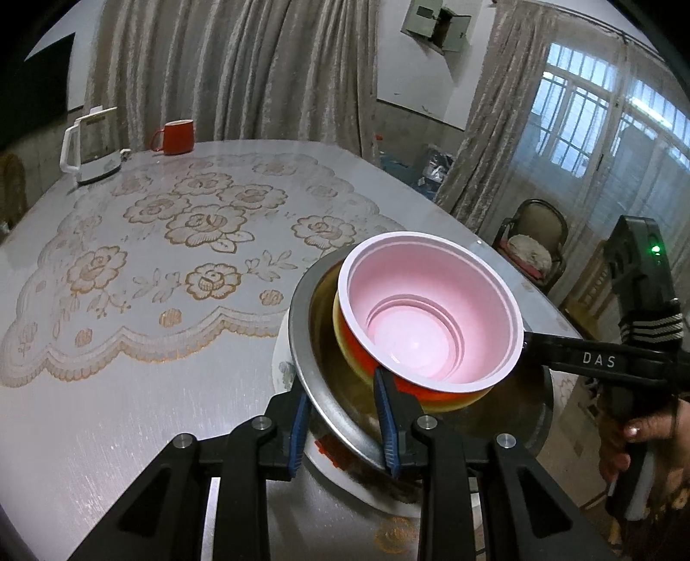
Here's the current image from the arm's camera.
The depth gap between the spot at pixel column 325, row 309 and the farther spot at pixel column 271, row 83 is 1.139 m.
The spot at pixel column 167, row 107 is at a depth of 1.046 m.
The photo places the spot at pixel column 189, row 430 at a depth of 0.134 m.
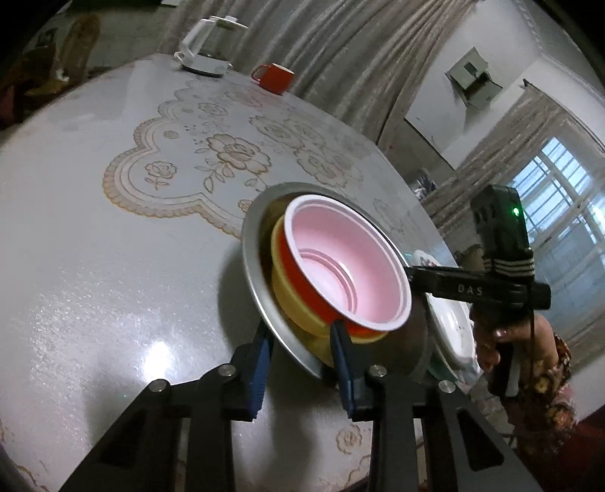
The spot at pixel column 320, row 122 is at a depth of 0.607 m.
The photo places the spot at pixel column 282, row 341 at a depth of 0.100 m.
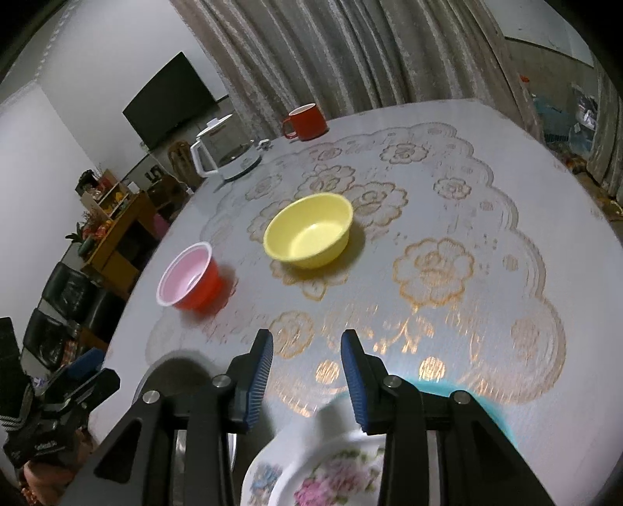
The spot at pixel column 513, row 267 is at a depth of 0.179 m.
The photo places the spot at pixel column 510, row 281 at a depth of 0.174 m.
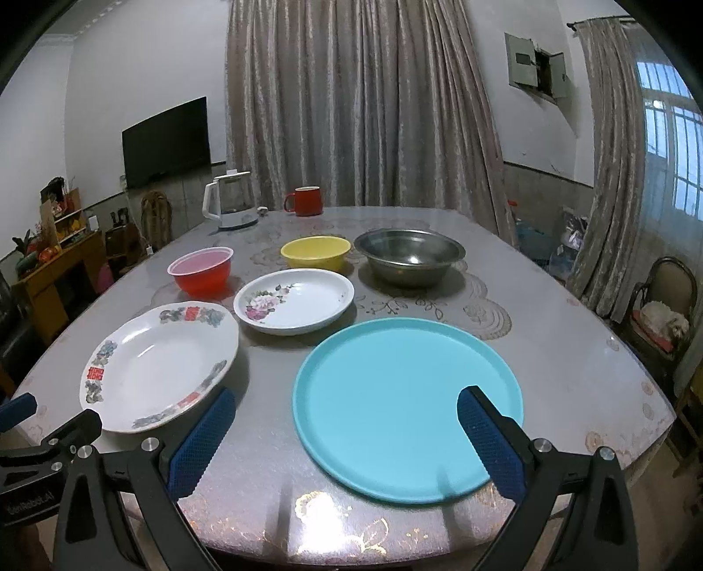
The spot at pixel column 204, row 279 is at a depth of 0.364 m.
The photo places the spot at pixel column 184, row 355 at a depth of 0.263 m.
